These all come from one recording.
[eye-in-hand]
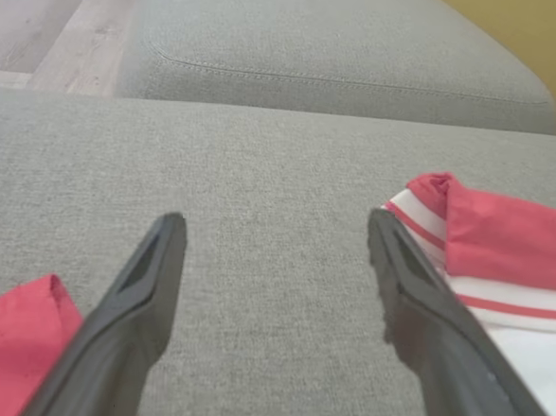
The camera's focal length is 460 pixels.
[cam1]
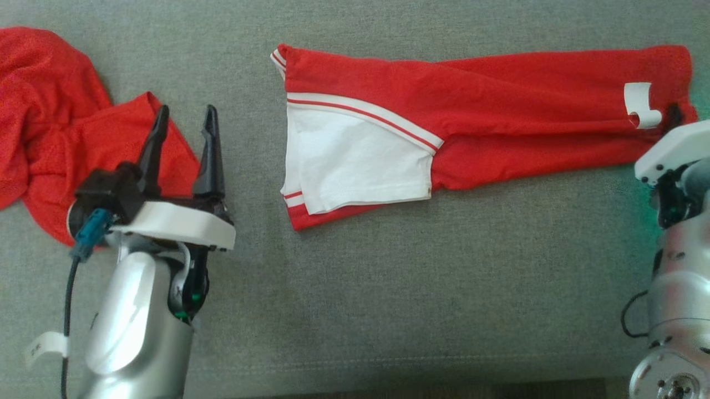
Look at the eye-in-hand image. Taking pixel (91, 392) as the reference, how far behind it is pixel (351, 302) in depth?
From the camera, pixel (351, 302) is more distant than pixel (91, 392) by 129 millimetres.
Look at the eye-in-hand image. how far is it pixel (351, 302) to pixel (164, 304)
Pixel (351, 302) and pixel (164, 304) sit about 121 millimetres from each other.
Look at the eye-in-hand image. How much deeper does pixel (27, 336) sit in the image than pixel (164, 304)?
The distance from the camera to pixel (27, 336) exceeds that to pixel (164, 304) by 62 millimetres.
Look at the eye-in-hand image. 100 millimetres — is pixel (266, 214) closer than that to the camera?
No
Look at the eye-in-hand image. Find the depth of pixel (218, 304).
The distance from the camera to pixel (218, 304) is 182 millimetres.
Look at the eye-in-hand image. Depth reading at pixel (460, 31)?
Pixel (460, 31) lies at roughly 668 millimetres from the camera.
